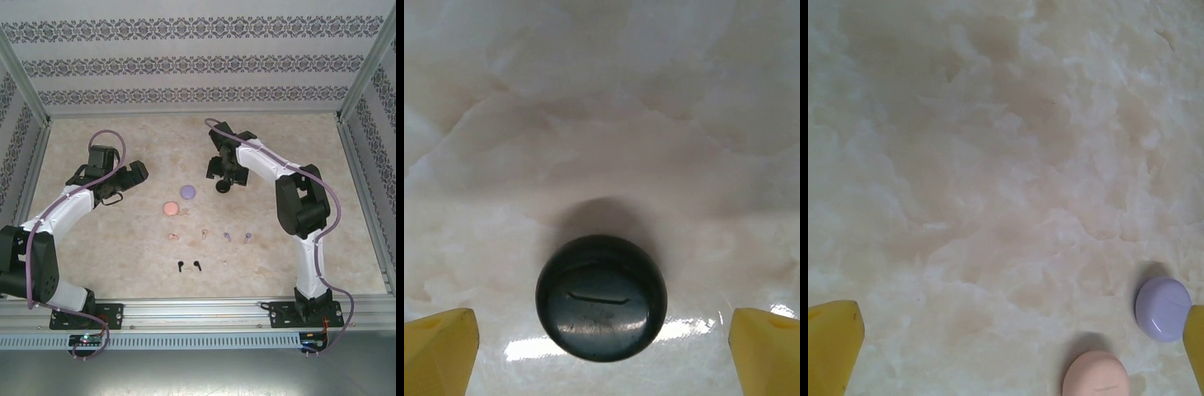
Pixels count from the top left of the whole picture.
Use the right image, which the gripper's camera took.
The distance from the camera to the purple case at pixel (1163, 308) is 23.6 cm.
From the camera's viewpoint, the farther of the pink case at pixel (1095, 375) and the point at (1084, 196) is the point at (1084, 196).
The distance from the camera to the point at (961, 338) comes out to 19.5 cm.
In this image, the depth of the point at (1002, 356) is roughly 20.3 cm.
As for the point at (1044, 222) and the point at (1142, 56), the farther away is the point at (1142, 56).
The camera is separated from the point at (1073, 201) by 23.7 cm.
